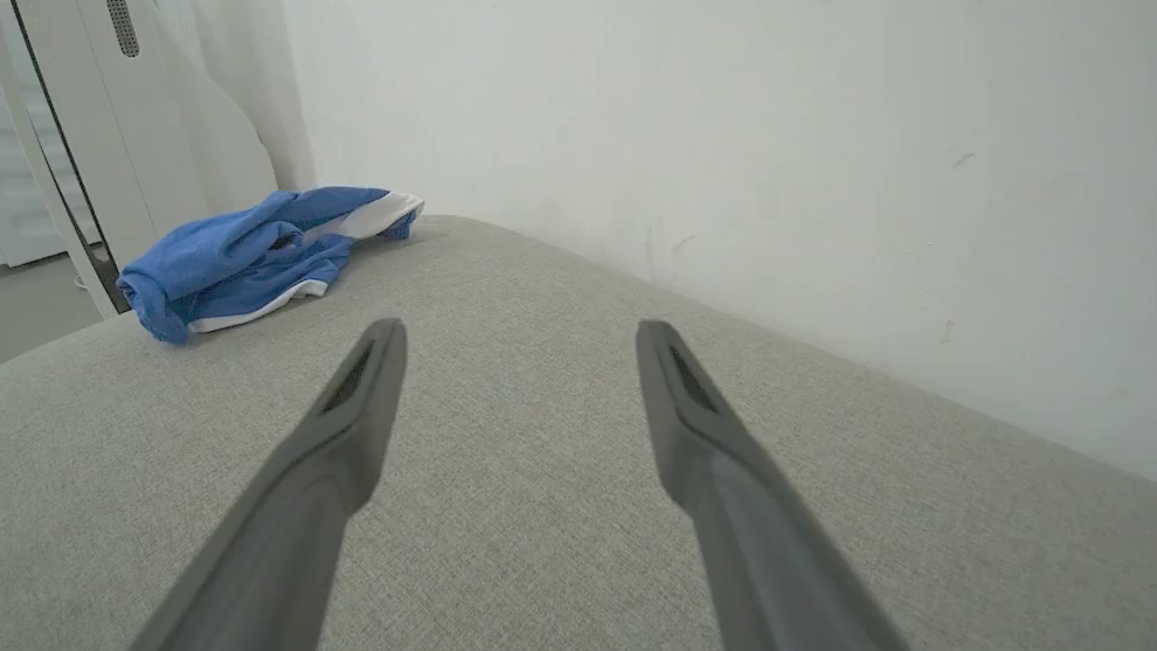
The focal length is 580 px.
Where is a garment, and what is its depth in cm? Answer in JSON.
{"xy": [241, 261], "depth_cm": 41.0}
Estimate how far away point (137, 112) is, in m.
0.883
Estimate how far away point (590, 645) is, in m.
0.197
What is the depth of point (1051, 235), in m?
0.359
